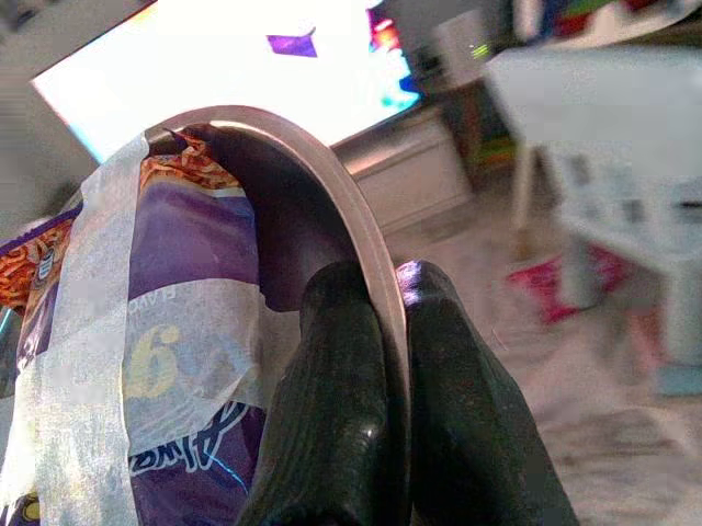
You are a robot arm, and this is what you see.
what's the real distance the point at (147, 205) to the point at (56, 412)
In centimeters, please. -> 5.5
Which sits in front relative to the camera, the point at (56, 412) or the point at (337, 288)? -> point at (337, 288)
I need the depth offset of the point at (228, 185) relative to the point at (252, 397), please. In centimeters, please. -> 3.3
the point at (145, 185) further than 15 cm from cam -> No.
